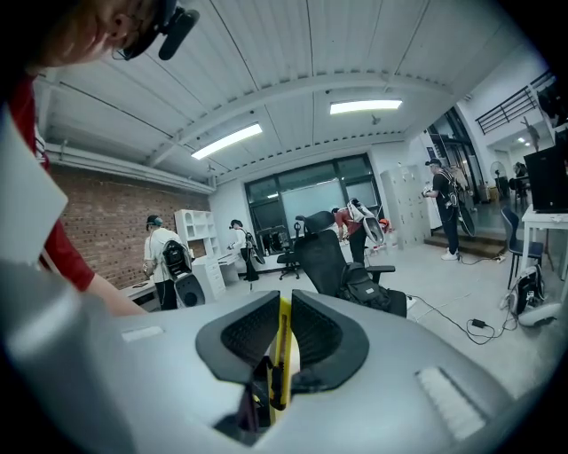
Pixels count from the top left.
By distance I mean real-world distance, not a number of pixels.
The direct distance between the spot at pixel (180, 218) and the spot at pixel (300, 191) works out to two hundred eighty-four centimetres.
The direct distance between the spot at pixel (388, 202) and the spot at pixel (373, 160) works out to one hundred eleven centimetres.
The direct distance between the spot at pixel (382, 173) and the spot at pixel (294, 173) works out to two hundred nineteen centimetres.
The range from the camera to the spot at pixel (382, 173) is two hundred fifty-seven centimetres.
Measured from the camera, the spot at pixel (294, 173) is three hundred forty-three centimetres away.
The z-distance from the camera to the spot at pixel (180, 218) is two hundred twenty-eight centimetres.
